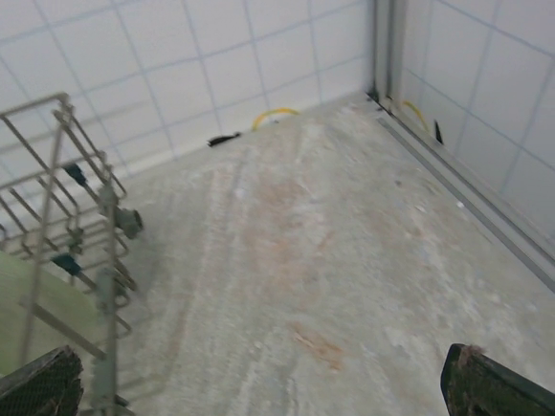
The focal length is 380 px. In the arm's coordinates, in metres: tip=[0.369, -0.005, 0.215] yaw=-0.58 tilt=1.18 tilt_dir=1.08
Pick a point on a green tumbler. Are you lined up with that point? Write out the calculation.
Green tumbler: at (0, 308)
Spot straight below the gripper: below the picture
Offset right in the picture ≈ -0.173 m
Offset up in the picture ≈ 0.074 m
Picture right, in the arm's axes = (cos(yaw), sin(yaw)) = (cos(-0.58), sin(-0.58)) = (0.836, -0.548)
Picture up, in the arm's axes = (-sin(yaw), cos(yaw)) = (0.548, 0.836)
Move = offset right × picture right + offset up × picture up = -0.173 × (0.836, -0.548) + 0.074 × (0.548, 0.836) = (-0.104, 0.157) m
New position = tip + move = (0.369, -0.005) + (-0.104, 0.157) = (0.265, 0.152) m
Length of the move = √((-0.104)² + 0.157²) = 0.188 m
Lined up (within 0.02 m)? 0.188 ≥ 0.02, so no
